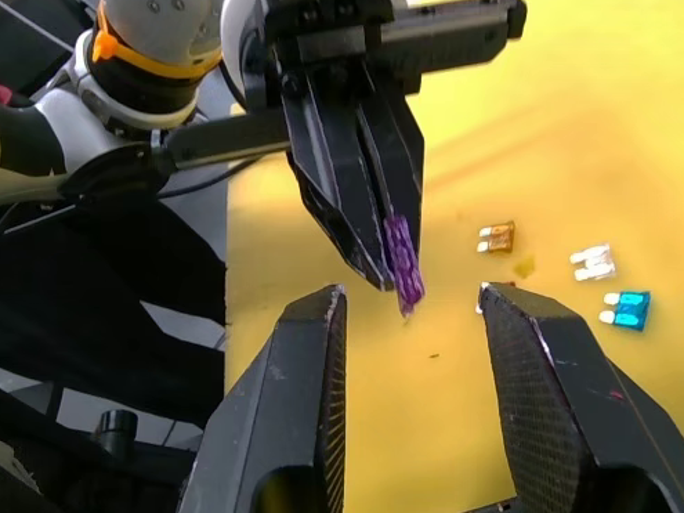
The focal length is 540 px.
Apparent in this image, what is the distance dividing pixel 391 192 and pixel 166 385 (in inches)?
35.75

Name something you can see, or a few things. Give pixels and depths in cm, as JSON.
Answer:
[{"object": "grey fuse", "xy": [593, 260], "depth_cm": 25.0}]

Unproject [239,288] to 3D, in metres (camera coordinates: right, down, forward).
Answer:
(-0.068, 0.021, 0.359)

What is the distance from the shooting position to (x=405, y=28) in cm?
16.1

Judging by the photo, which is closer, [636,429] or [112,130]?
[636,429]

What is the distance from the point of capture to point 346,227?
12.8cm

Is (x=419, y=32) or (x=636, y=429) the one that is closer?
(x=636, y=429)

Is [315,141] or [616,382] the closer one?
[616,382]

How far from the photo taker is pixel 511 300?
87 mm

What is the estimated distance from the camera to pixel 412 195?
0.130 m

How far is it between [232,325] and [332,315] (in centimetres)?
27.2

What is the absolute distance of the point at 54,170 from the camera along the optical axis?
0.307 meters

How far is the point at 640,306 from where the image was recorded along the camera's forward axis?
0.732 ft

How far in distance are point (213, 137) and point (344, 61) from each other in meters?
0.049

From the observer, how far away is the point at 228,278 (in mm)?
371

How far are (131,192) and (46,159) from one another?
0.048 m

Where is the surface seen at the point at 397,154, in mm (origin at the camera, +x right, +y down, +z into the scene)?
(14, -26, 139)

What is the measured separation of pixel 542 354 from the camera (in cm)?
7.0
